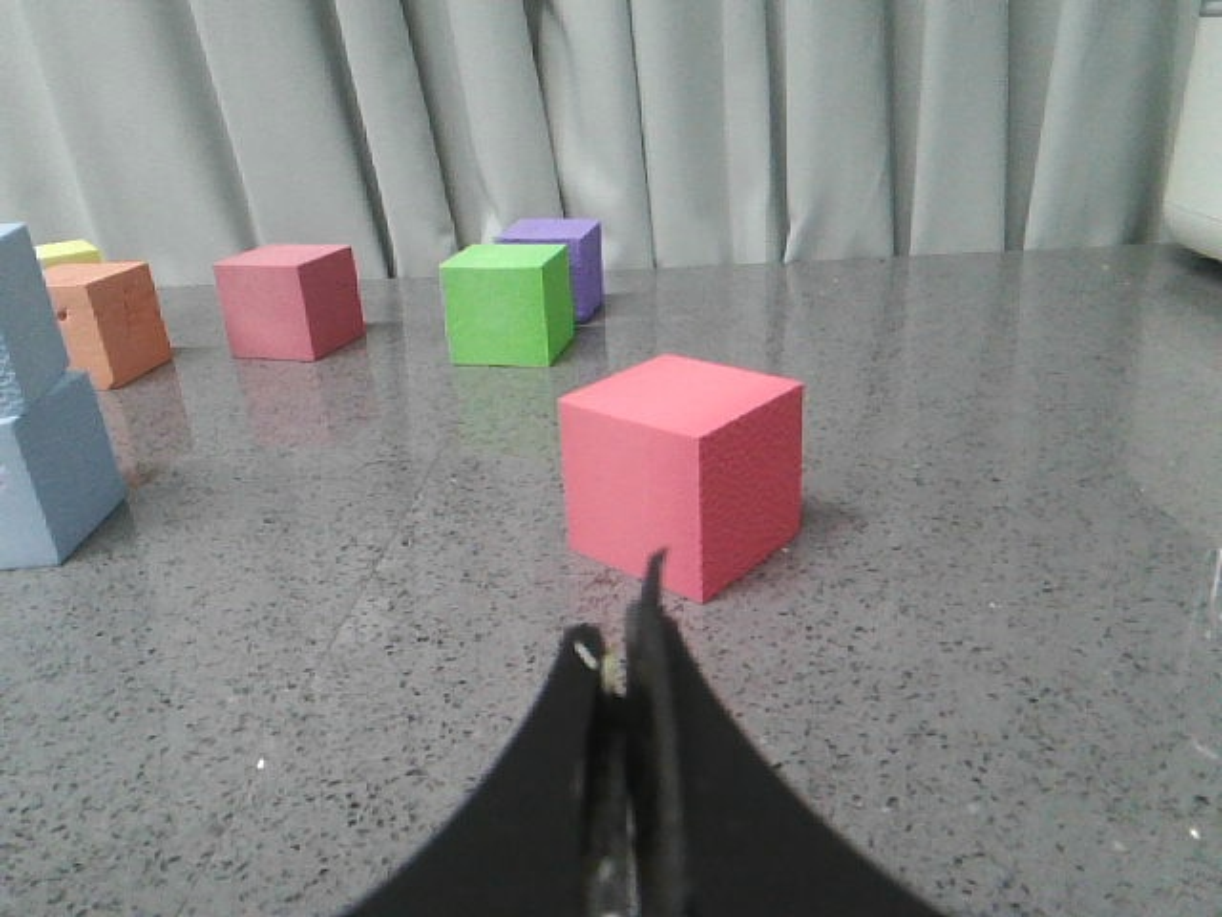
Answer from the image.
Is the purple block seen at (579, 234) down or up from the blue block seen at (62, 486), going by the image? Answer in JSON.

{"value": "up"}

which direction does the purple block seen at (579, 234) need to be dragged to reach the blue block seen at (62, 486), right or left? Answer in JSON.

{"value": "left"}

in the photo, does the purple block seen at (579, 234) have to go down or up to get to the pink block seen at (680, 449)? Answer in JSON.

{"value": "down"}

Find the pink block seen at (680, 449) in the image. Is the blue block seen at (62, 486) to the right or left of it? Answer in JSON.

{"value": "left"}

